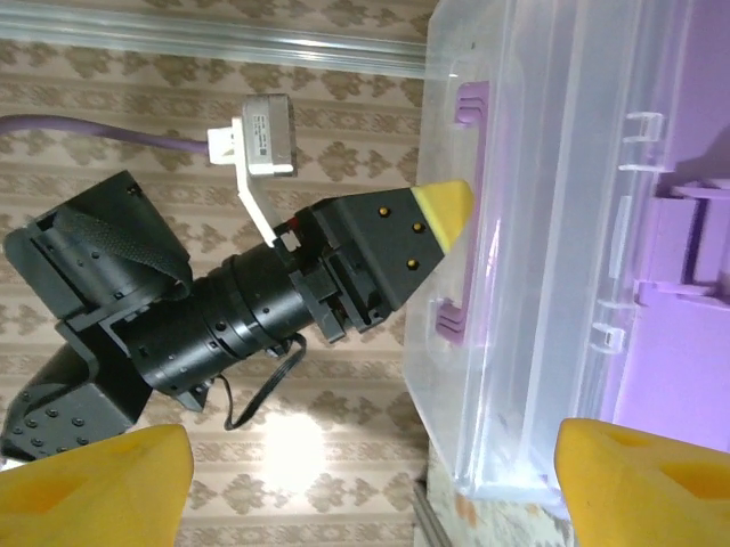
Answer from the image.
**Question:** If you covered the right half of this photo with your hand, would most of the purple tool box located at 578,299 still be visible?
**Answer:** no

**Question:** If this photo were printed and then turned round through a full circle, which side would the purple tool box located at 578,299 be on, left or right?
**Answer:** right

